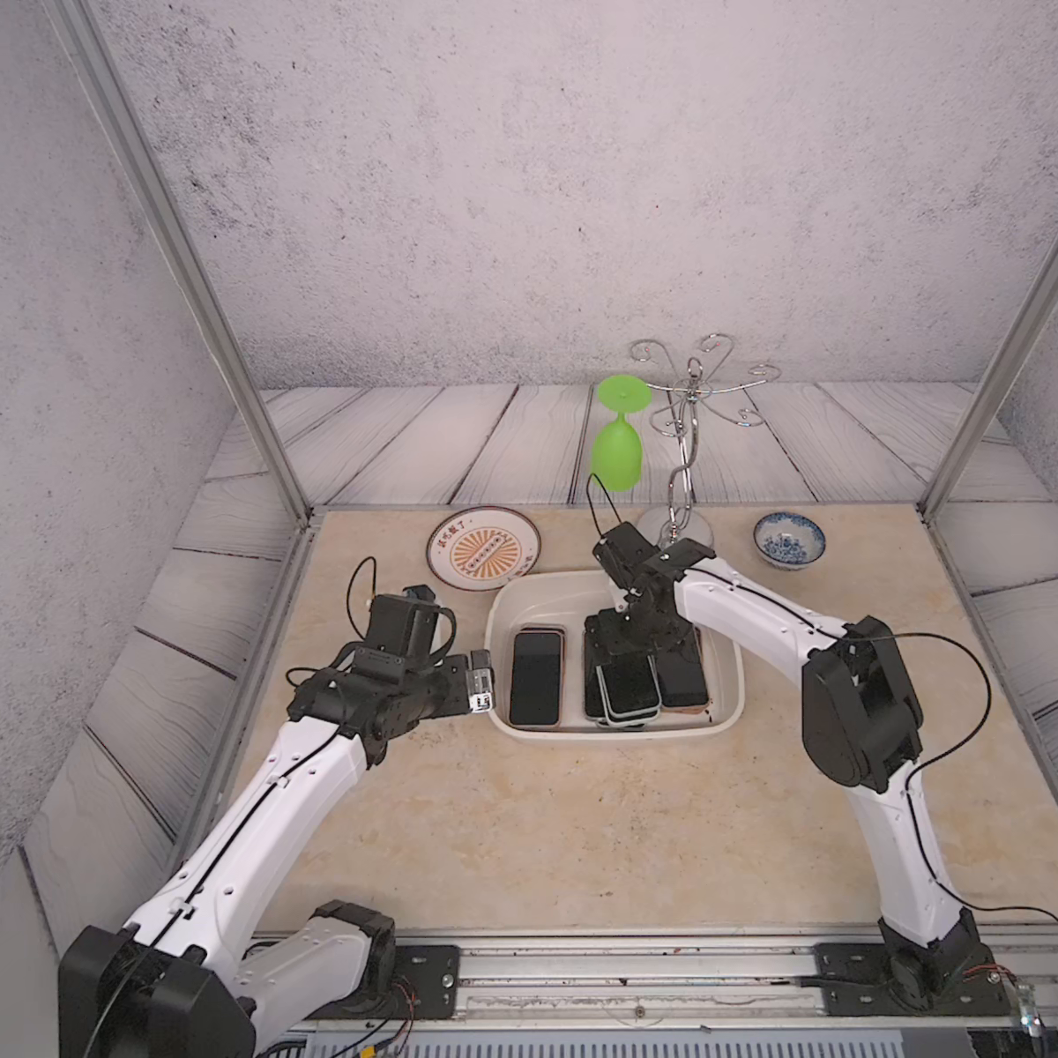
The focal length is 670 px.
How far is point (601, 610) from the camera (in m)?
0.884
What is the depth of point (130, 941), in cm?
40.1
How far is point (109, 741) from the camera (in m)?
0.769
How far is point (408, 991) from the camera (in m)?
0.738
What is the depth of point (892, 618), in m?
1.074
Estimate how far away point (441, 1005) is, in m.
0.729
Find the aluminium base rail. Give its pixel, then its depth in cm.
(693, 981), 76.1 cm
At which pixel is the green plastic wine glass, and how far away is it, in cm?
(615, 465), 99.7 cm
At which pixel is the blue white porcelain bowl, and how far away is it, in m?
(787, 540), 1.168 m
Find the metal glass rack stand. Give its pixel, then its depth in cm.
(672, 519), 116.0 cm
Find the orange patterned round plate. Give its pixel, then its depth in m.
(480, 548), 1.176 m
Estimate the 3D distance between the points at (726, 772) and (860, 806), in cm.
31.1
